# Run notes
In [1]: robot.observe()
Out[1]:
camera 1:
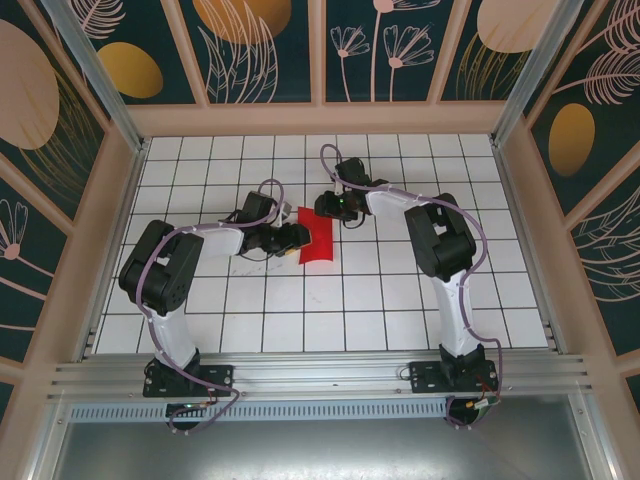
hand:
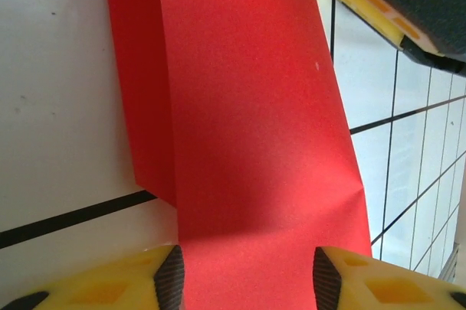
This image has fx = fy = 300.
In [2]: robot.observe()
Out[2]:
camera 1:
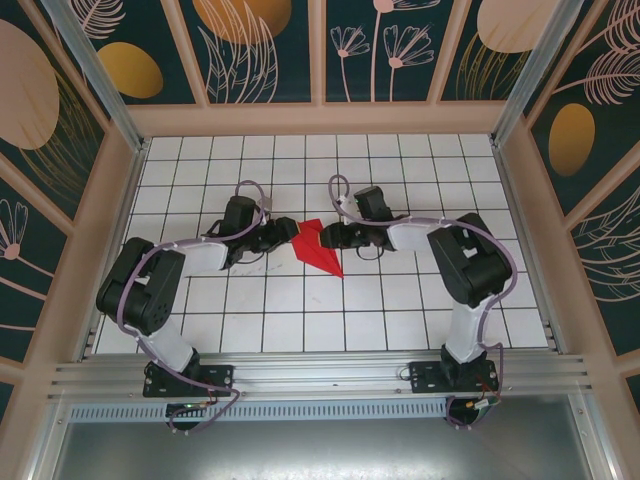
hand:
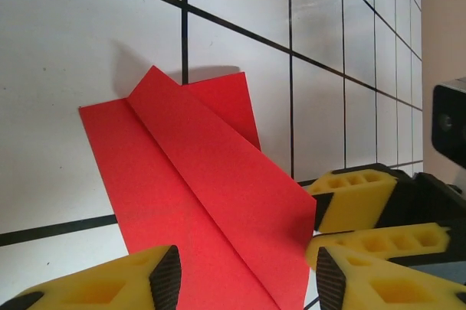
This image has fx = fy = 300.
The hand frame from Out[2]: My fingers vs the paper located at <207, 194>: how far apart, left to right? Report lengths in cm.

left 2.0 cm

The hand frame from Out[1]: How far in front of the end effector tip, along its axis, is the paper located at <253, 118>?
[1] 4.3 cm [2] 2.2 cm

1

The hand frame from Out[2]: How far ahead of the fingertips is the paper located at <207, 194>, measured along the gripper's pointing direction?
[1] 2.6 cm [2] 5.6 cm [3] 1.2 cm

2

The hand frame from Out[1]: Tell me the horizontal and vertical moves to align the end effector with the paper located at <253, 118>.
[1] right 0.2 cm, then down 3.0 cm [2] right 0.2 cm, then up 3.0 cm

2

